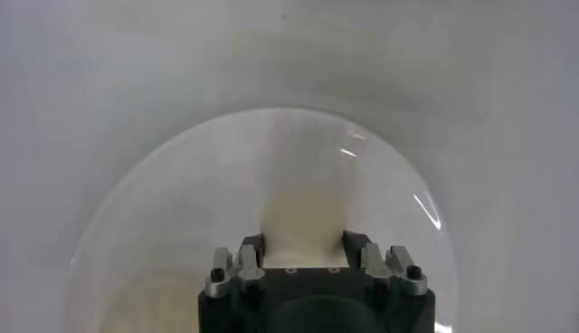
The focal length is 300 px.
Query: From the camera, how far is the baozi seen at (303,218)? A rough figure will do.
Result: Around 9 inches.
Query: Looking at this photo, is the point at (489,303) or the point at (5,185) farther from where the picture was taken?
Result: The point at (489,303).
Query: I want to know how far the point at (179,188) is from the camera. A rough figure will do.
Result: Around 9 inches.
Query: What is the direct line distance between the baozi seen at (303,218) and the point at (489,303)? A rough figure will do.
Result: Around 9 inches.
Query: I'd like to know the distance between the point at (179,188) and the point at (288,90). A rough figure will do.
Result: Around 5 inches.
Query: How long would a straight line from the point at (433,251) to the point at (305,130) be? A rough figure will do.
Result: Around 6 inches.
